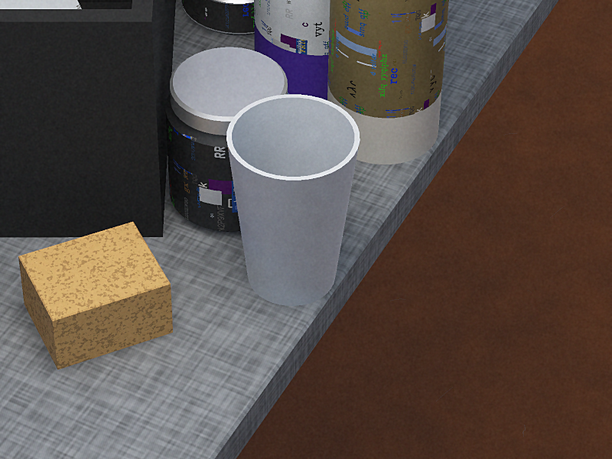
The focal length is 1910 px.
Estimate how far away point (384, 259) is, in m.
2.509
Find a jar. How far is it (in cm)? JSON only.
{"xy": [206, 125], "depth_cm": 115.7}
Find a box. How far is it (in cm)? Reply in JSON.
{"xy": [96, 294], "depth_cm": 111.4}
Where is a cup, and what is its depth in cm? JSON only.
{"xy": [292, 207], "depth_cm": 110.2}
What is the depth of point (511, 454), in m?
2.266
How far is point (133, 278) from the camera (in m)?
1.125
